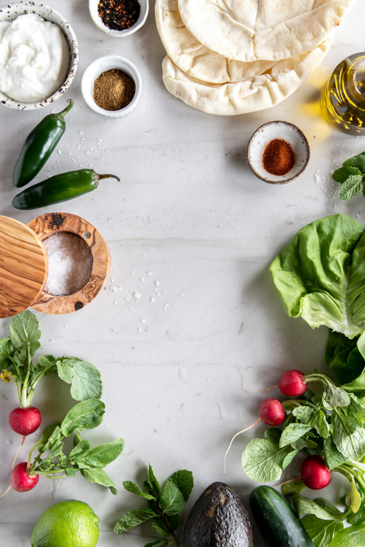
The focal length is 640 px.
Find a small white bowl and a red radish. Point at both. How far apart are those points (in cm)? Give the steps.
Small white bowl: pixel (287, 137), depth ≈ 56.8 cm
Red radish: pixel (266, 416), depth ≈ 55.0 cm
Gap in the image plane ≈ 24.5 cm
Depth gap = 56.8 − 55.0 = 1.8 cm
Distance = √(gap in the image plane² + depth gap²) = √(24.5² + 1.8²) = 24.6 cm
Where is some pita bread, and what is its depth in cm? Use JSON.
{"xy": [245, 90], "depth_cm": 56.0}
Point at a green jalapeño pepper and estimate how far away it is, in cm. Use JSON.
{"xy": [60, 188], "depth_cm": 55.5}
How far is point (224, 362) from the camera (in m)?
0.577
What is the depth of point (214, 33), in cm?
55.4
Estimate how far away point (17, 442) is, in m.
0.581
